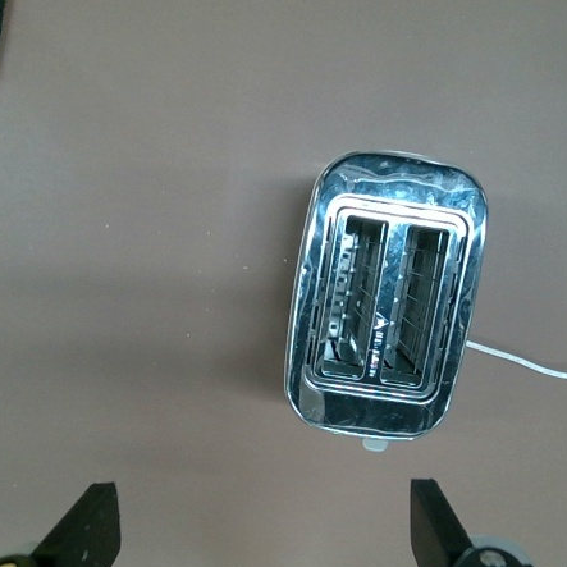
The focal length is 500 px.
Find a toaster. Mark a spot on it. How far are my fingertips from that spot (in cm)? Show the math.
Where the fingertips would meet: pixel (264, 489), depth ~ 16.4 cm
Toaster: pixel (385, 315), depth ~ 42.8 cm
Ahead = object depth - fingertip depth = 42.8 - 16.4 = 26.4 cm
Right of the fingertips ~ 8.7 cm
Down from the fingertips ~ -5.4 cm
Total distance = sqrt(ahead**2 + right**2 + down**2) = sqrt(26.4**2 + 8.7**2 + (-5.4)**2) = 28.3 cm
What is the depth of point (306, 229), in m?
0.422
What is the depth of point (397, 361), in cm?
49.6
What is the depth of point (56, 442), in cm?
62.9
